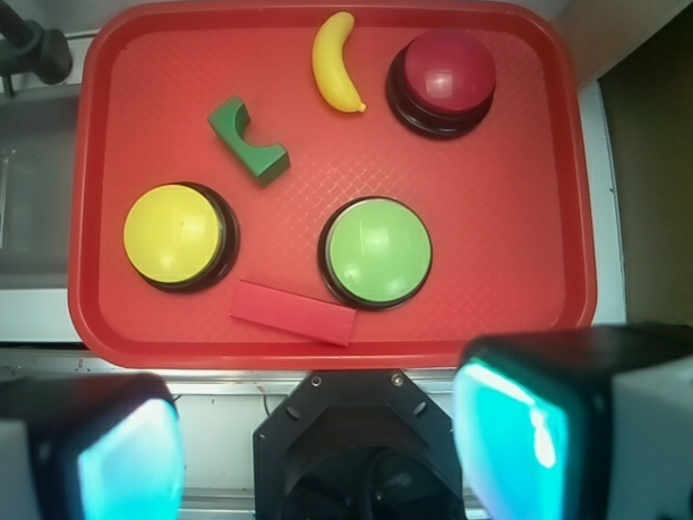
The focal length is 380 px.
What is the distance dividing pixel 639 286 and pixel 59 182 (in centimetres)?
49.1

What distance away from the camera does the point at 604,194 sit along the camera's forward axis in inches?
12.94

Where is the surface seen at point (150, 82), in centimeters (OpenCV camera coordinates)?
(-16.5, -15.1, 29.7)

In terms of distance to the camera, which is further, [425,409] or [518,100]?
[518,100]

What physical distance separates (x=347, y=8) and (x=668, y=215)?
30.3 cm

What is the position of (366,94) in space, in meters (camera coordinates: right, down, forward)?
(0.017, -0.138, 0.310)

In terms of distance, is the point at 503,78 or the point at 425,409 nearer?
the point at 425,409

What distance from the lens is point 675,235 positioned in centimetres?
27.0

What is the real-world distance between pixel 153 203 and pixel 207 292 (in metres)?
0.079

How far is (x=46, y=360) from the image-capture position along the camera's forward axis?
0.274m

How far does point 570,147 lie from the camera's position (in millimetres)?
309

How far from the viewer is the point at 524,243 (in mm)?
310

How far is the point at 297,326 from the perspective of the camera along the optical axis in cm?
27.7

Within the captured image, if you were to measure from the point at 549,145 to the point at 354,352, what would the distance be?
0.787 feet

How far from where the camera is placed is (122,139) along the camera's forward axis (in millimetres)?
291

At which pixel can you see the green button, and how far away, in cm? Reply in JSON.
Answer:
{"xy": [376, 252], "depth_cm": 26.5}

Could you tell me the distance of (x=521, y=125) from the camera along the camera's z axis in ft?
1.049
